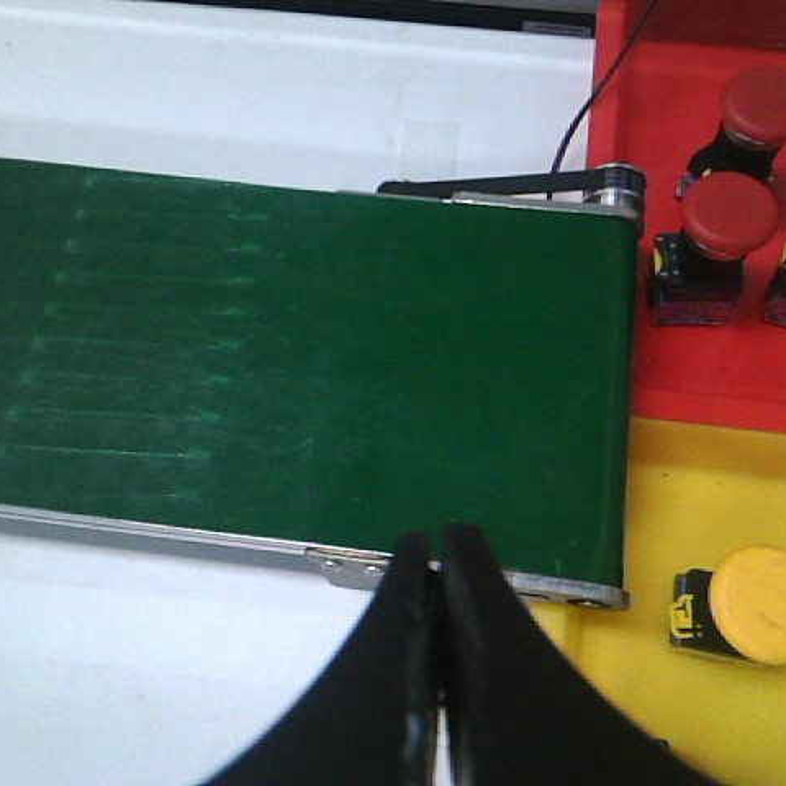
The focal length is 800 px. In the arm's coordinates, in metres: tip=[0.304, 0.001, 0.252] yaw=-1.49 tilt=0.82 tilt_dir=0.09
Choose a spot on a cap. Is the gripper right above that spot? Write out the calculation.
Cap: at (767, 593)
Where the gripper would land: (461, 713)
Offset right in the image ≈ 0.102 m
Offset up in the image ≈ 0.030 m
Image right, in the arm's axes = (cos(yaw), sin(yaw)) = (cos(-1.49), sin(-1.49)) = (0.081, -0.997)
Image up, in the arm's axes = (-sin(yaw), cos(yaw)) = (0.997, 0.081)
Move = offset right × image right + offset up × image up = 0.102 × (0.081, -0.997) + 0.030 × (0.997, 0.081) = (0.038, -0.099) m
Goal = tip + move = (0.304, 0.001) + (0.038, -0.099) = (0.342, -0.098) m
Distance to move = √(0.038² + (-0.099)²) = 0.106 m
Lined up (within 0.02 m)? 0.106 ≥ 0.02, so no
